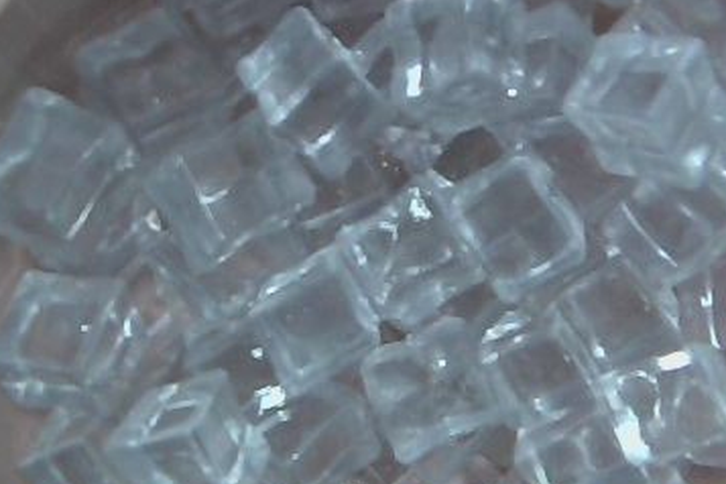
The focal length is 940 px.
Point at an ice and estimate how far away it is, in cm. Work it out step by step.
Pixel: (655, 112)
Edge pixels: (636, 175), (665, 36)
Size in pixels = √((665 - 636)² + (175 - 36)²) = 142 px
True size ≈ 2.7 cm
Distance = focal length · true size / size in pixels = 940 · 2.7 / 142 = 17.9 cm
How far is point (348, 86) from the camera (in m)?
0.18
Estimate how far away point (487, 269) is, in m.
0.20
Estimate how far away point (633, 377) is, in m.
0.21
